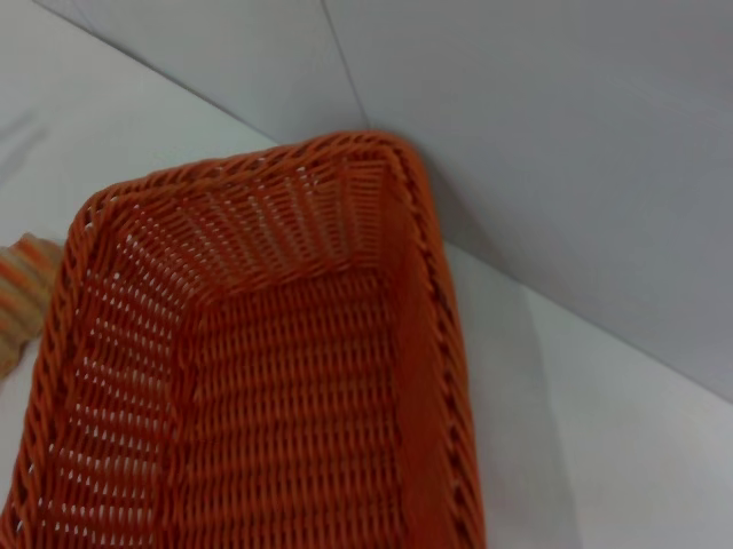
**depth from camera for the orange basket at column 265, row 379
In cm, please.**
39.8 cm, roughly.

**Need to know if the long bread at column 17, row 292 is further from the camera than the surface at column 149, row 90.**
no

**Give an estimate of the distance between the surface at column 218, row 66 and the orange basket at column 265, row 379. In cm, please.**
22.2 cm

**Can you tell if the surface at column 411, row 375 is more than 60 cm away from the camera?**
no

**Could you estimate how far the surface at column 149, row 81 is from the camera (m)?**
Maybe 0.593 m.

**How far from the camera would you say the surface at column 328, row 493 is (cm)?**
About 35.4 cm from the camera.

